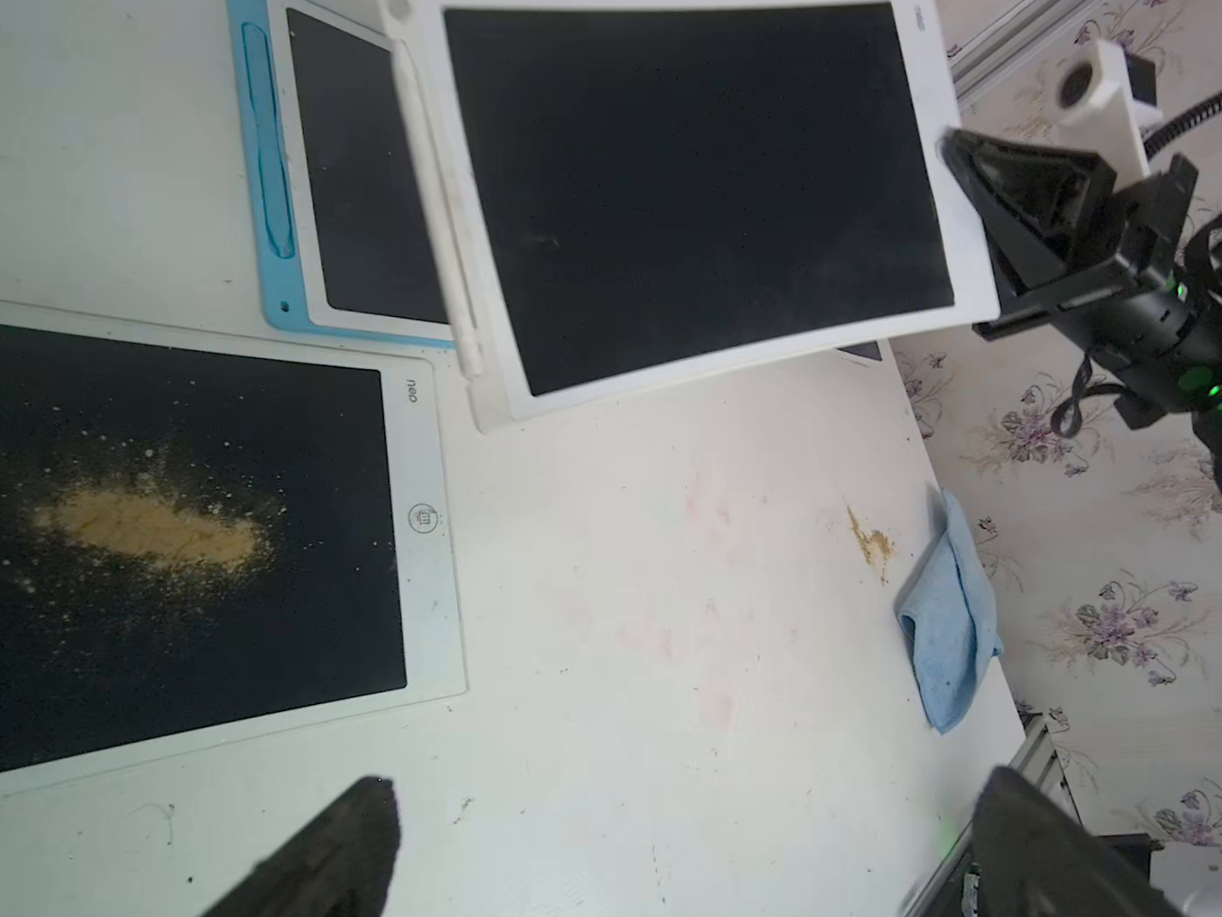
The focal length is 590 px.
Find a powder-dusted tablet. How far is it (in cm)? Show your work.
Location: (133, 666)
Edges: (132, 342), (132, 744)
Size in the image = 744 - 342 = 402 px
True size: about 13.5 cm
Depth = focal length * true size / size in the image = 590 * 13.5 / 402 = 19.8 cm
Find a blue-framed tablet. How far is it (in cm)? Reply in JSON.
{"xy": [259, 158], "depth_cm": 27.7}
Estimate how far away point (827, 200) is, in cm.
26.5
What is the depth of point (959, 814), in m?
0.536
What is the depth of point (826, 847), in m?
0.400
